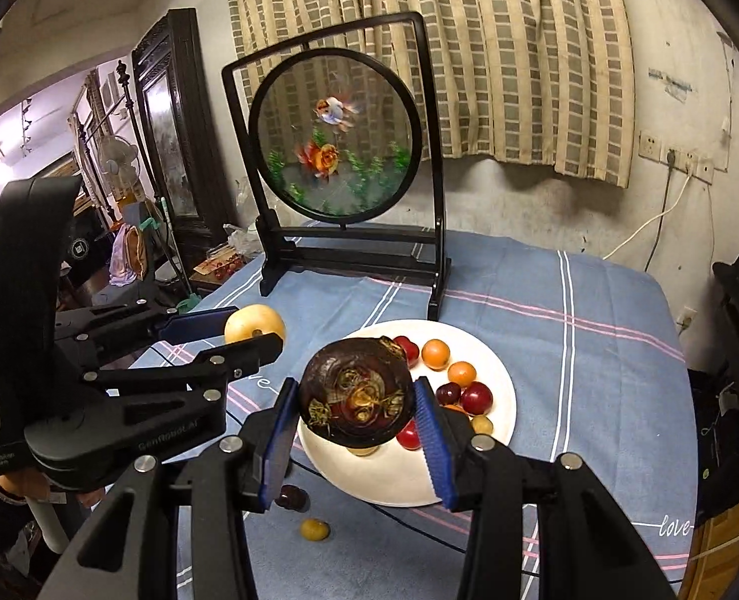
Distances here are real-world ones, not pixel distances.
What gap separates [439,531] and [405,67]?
3.230 feet

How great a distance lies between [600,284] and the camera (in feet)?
1.448

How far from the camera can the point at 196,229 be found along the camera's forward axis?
1553mm

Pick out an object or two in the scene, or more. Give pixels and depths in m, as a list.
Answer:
- carved dark cabinet (178, 131): 1.179 m
- dark brown fruit (355, 391): 0.105 m

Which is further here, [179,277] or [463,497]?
[179,277]

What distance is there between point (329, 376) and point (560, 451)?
0.310 metres

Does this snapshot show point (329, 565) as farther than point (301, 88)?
No

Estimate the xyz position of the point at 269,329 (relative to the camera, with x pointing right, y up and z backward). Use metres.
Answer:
(-0.058, -0.017, -0.173)

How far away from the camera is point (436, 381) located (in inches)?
14.86

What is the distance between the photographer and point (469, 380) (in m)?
0.345

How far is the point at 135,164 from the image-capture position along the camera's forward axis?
1.539m

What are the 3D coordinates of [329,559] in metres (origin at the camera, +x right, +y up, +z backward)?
(-0.037, -0.258, -0.223)

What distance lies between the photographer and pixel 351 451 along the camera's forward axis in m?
0.304

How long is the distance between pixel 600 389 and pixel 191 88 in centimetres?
181.3

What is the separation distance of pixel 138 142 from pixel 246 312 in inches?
83.41

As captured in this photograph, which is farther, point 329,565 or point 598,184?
point 598,184

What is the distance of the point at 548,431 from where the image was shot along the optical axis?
286mm

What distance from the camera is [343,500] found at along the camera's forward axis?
27.5 cm
